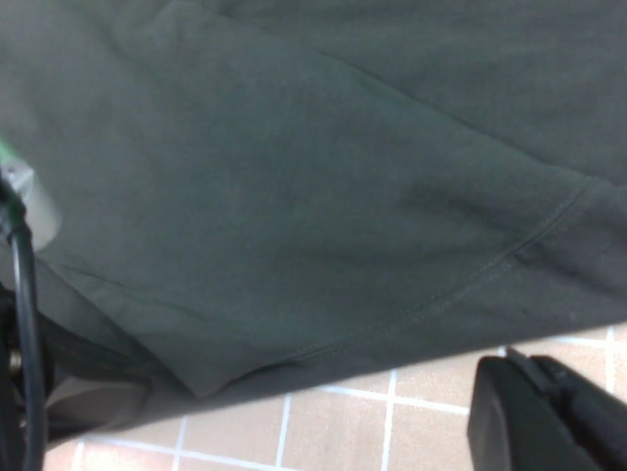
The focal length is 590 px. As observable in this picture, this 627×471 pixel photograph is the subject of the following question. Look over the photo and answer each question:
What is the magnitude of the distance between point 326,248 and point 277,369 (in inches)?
2.53

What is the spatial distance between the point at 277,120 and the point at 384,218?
0.082m

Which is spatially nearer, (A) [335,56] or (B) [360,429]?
(B) [360,429]

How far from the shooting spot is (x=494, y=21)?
33.1 centimetres

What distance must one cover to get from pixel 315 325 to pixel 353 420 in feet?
0.155

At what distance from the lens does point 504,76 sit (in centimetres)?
32.0

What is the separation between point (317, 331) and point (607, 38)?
0.712ft

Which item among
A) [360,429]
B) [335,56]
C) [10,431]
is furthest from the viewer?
[335,56]

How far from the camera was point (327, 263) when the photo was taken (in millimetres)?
297

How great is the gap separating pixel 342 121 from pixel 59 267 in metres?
0.171

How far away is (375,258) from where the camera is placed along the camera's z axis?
295mm

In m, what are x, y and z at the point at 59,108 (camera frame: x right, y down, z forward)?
(-0.149, -0.075, 0.347)

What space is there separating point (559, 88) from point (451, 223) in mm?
93

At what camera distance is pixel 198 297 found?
0.299m

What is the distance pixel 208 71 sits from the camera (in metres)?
0.342

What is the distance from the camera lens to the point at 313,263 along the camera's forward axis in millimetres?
297

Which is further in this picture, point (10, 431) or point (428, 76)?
point (428, 76)

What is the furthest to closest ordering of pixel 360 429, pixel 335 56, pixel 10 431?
pixel 335 56
pixel 360 429
pixel 10 431

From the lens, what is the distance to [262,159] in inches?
12.61

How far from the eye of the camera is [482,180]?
0.302 meters

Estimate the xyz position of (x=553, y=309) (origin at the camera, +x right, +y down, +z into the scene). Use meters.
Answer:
(0.111, 0.035, 0.278)

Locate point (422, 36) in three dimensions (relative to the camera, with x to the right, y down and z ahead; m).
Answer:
(0.061, -0.110, 0.334)

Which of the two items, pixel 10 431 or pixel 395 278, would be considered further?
pixel 395 278
